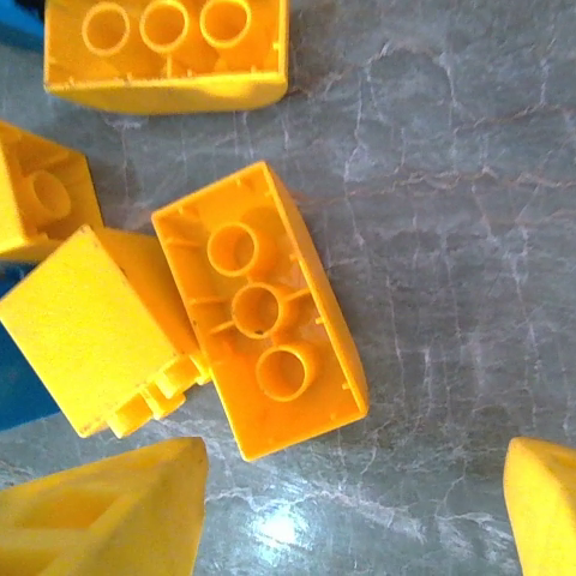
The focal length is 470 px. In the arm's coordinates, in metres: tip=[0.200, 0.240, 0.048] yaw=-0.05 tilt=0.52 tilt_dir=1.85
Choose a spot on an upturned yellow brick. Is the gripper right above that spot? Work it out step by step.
Upturned yellow brick: pixel (261, 312)
Going straight down, the gripper lands at: (379, 418)
Offset right in the picture ≈ -0.028 m
Offset up in the picture ≈ 0.030 m
Picture right, in the arm's axes = (cos(yaw), sin(yaw)) = (cos(-0.05), sin(-0.05)) = (0.999, -0.050)
Picture up, in the arm's axes = (-sin(yaw), cos(yaw)) = (0.050, 0.999)
Move = offset right * picture right + offset up * picture up = -0.028 * (0.999, -0.050) + 0.030 * (0.050, 0.999) = (-0.026, 0.031) m
Goal = tip + move = (0.200, 0.240) + (-0.026, 0.031) = (0.174, 0.271) m
Distance to move = sqrt((-0.026)^2 + 0.031^2) = 0.040 m
Lined up (within 0.02 m)? 0.040 >= 0.02, so no
